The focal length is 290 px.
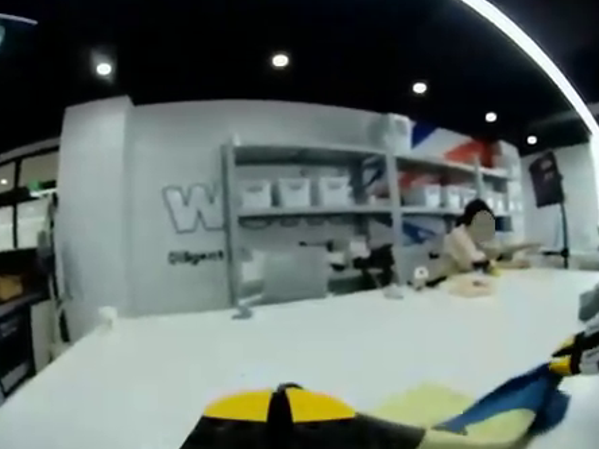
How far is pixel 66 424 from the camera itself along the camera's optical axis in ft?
0.795

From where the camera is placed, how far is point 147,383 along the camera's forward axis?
427 mm

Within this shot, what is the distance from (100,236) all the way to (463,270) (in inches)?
112.22

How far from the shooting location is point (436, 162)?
299.4 centimetres

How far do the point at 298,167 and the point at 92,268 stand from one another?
2296mm

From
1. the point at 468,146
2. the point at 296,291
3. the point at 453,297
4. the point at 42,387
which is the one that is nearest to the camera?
the point at 42,387

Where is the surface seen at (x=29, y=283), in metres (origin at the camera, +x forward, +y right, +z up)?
(1.632, -2.360, -0.425)

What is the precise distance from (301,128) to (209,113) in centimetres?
102.2

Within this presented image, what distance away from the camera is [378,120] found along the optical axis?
3012mm

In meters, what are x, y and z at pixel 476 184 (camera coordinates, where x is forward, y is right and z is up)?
(3.235, 2.330, 0.599)

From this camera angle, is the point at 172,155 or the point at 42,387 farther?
the point at 172,155

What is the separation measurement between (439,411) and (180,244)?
2650mm

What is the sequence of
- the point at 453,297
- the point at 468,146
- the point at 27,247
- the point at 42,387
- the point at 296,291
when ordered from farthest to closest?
the point at 468,146, the point at 27,247, the point at 296,291, the point at 453,297, the point at 42,387

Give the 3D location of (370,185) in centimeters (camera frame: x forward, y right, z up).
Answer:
(333.1, 84.1, 47.5)

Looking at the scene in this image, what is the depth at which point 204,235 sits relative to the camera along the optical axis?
267.6 cm

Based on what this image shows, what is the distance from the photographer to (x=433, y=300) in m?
0.974

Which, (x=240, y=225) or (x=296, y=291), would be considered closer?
(x=296, y=291)

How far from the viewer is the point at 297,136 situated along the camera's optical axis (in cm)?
311.3

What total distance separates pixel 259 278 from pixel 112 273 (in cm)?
132.4

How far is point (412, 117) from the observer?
12.778ft

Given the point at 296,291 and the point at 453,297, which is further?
the point at 296,291

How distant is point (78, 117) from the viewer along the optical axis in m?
2.080

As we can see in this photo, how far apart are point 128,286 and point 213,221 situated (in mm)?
1030
